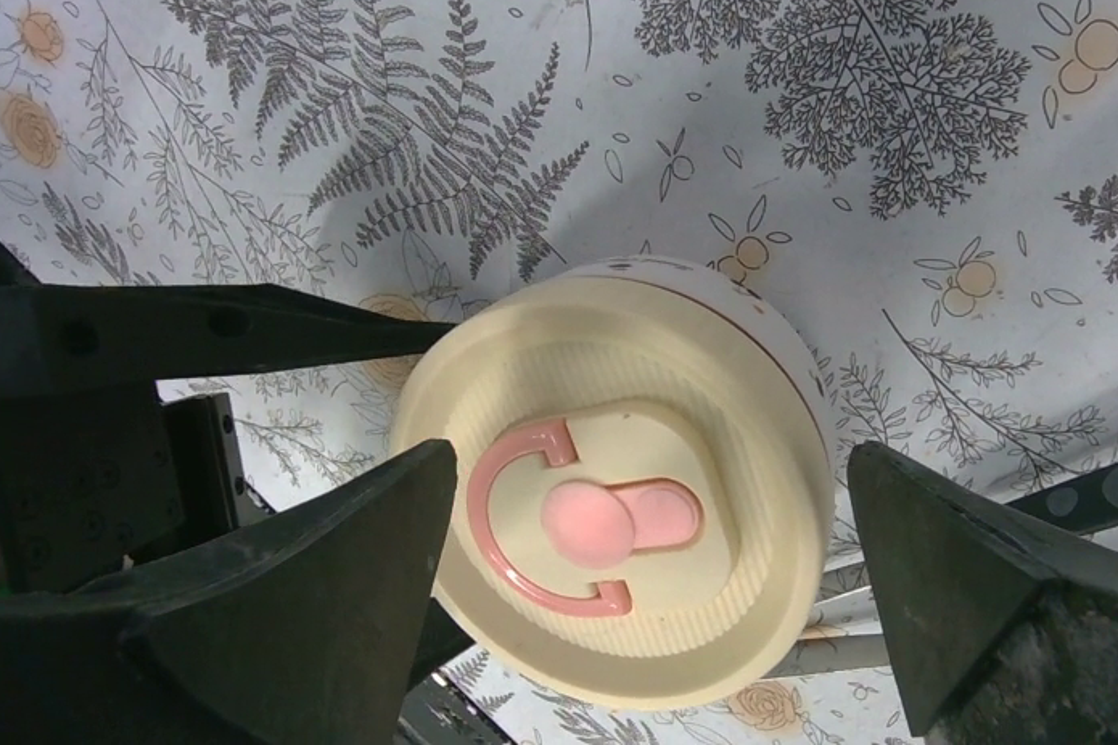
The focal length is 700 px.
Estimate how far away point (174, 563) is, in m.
0.080
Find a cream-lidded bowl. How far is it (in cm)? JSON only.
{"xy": [739, 406], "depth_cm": 14.8}
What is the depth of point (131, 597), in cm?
6.5
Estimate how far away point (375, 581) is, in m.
0.108
